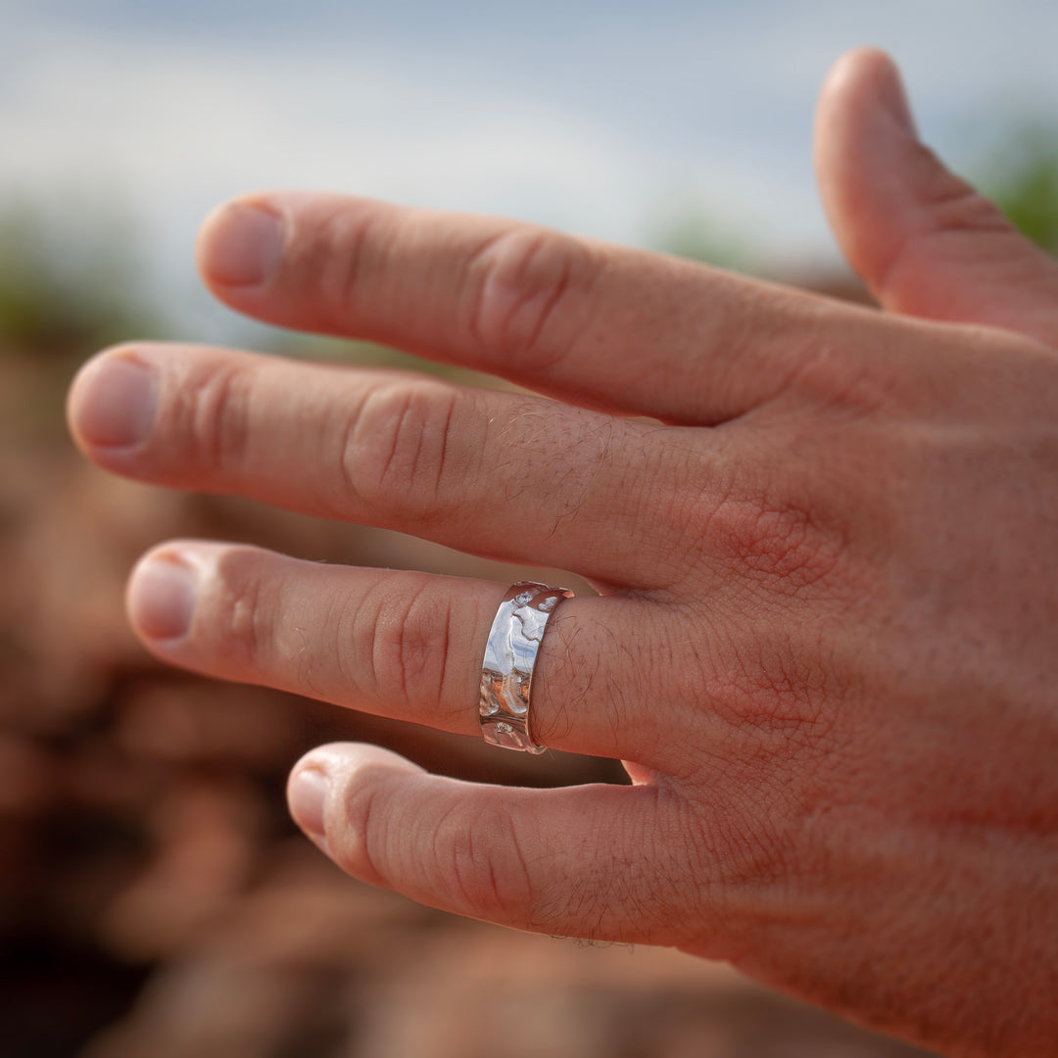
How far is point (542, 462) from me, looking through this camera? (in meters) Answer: 0.200 meters
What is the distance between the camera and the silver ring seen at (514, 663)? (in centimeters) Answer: 19.6 centimeters
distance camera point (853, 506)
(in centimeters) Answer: 20.2 centimeters
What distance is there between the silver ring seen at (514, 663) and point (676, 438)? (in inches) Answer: 1.5 inches
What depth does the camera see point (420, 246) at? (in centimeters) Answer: 21.3 centimeters
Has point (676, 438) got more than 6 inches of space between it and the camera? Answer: yep
